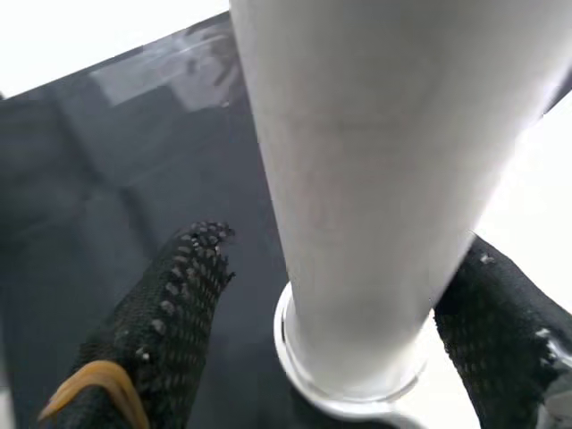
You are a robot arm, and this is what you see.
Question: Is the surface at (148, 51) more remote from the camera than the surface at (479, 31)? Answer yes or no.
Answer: Yes

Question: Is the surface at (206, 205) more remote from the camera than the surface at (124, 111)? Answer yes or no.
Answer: No

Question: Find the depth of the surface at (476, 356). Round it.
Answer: 3 in

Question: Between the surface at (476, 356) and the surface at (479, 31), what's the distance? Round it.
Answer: 2 in

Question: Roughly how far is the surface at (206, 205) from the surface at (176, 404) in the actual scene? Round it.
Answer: 6 in

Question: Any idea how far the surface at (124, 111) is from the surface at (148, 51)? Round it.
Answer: 4 in

